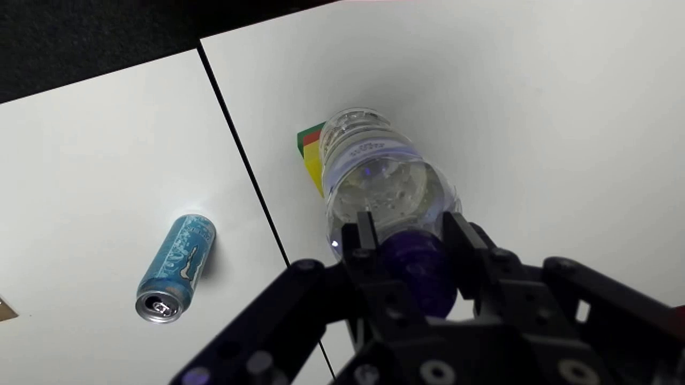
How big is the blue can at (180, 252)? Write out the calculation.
Real size ≈ 16.6 cm
Endpoints: (154, 322), (195, 214)
Apparent size = √((195 - 154)² + (322 - 214)²) = 116 px
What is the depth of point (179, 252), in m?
0.487
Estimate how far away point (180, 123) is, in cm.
50.3
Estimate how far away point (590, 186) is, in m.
0.614
